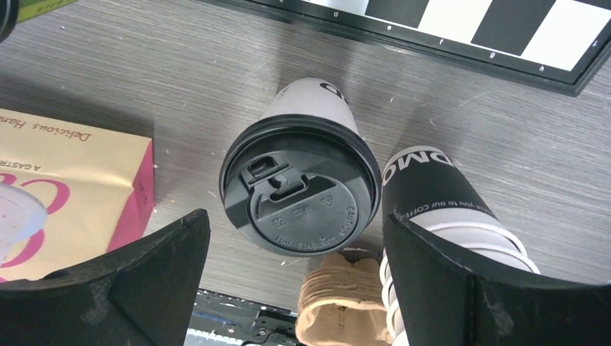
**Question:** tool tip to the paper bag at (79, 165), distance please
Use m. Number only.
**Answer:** 0.20

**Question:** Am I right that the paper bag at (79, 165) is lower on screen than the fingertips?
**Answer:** no

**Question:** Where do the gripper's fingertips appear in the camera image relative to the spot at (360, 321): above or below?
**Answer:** above

